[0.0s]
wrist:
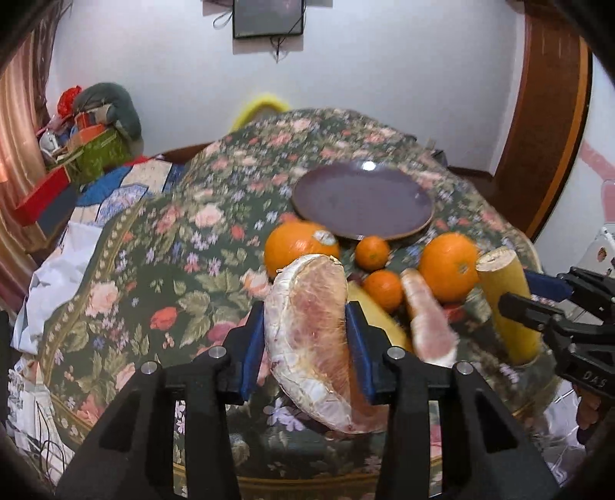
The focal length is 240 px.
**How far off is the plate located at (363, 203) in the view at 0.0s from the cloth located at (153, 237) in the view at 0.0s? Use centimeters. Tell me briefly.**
Roughly 29.1 centimetres.

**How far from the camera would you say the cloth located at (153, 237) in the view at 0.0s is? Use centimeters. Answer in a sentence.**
That's 27.1 centimetres.

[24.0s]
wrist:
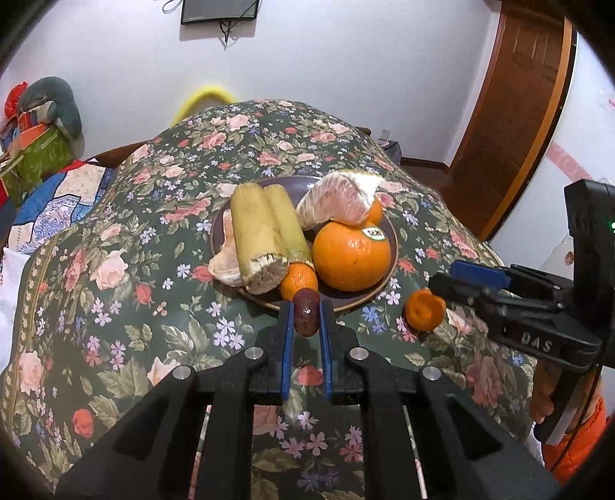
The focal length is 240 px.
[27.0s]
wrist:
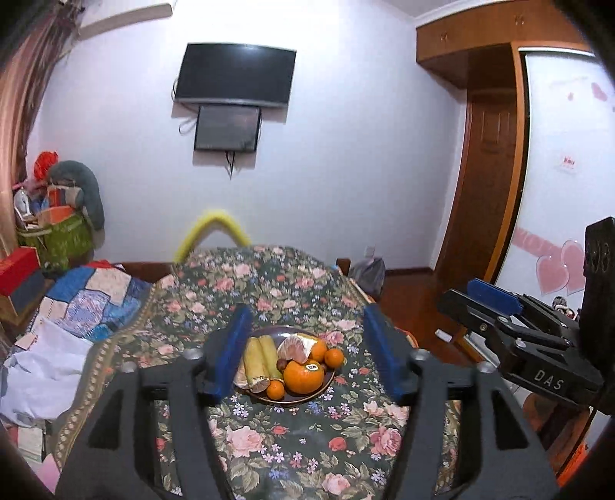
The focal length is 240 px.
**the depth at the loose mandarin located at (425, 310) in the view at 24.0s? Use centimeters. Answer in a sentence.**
The camera is 17.2 centimetres from the loose mandarin located at (425, 310) in the view at 24.0s.

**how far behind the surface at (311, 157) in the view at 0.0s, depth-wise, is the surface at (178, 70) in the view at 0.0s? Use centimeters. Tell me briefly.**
Roughly 48.1 centimetres.

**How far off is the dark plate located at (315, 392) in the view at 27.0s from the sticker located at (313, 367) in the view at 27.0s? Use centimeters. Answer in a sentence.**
That's roughly 5.3 centimetres.

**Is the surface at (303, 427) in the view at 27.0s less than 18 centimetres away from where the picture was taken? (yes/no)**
No

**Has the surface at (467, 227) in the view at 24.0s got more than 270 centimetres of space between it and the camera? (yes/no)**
No

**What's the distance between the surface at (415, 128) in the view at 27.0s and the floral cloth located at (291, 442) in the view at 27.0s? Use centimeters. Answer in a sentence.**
My estimate is 216.2 centimetres.

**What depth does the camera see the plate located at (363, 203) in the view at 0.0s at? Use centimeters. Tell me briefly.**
About 31.2 centimetres.

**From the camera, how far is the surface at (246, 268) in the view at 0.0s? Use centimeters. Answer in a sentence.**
I'd estimate 22.4 centimetres.

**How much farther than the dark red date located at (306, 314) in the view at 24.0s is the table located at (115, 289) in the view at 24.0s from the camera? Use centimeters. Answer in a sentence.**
It's 4.5 centimetres farther away.

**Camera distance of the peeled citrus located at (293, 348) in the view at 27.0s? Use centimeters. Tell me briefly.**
37.7 centimetres from the camera.

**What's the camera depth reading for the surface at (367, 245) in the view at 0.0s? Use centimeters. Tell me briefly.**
Close to 22.2 centimetres.

